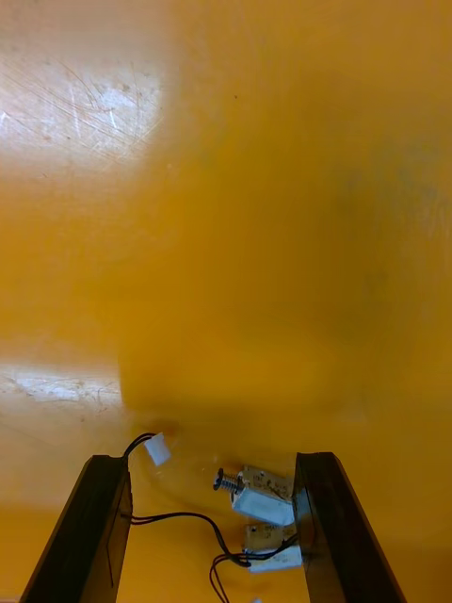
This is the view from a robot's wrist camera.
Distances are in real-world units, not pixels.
Based on this photo, what's the distance between point (93,115) and point (275,516)? Round it.

around 0.13 m

Range to point (121,206)? Round it.

around 0.10 m

What's the z-distance of point (418,153) from the camera? Round it.

around 0.09 m

